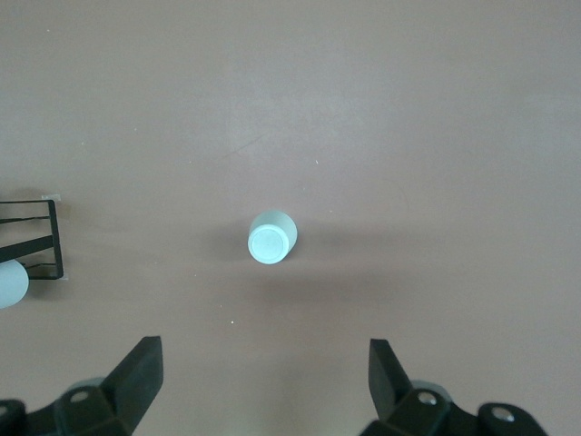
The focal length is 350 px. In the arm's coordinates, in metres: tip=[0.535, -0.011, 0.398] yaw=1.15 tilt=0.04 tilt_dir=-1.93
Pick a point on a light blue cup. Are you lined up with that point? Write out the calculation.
Light blue cup: at (273, 229)
Spot straight below the gripper: (292, 230)
Error right in the image ≈ -0.023 m
Error up in the image ≈ 0.009 m
Image right, in the arm's axes = (cos(yaw), sin(yaw)) = (cos(1.15), sin(1.15)) = (0.408, 0.913)
Image up, in the arm's axes = (-sin(yaw), cos(yaw)) = (-0.913, 0.408)
Move = error right × image right + error up × image up = -0.023 × (0.408, 0.913) + 0.009 × (-0.913, 0.408) = (-0.018, -0.017) m
Target = tip + move = (0.535, -0.011) + (-0.018, -0.017) = (0.517, -0.028) m
Length of the move = √((-0.018)² + (-0.017)²) = 0.025 m
Lined up (within 0.02 m)? 0.025 ≥ 0.02, so no
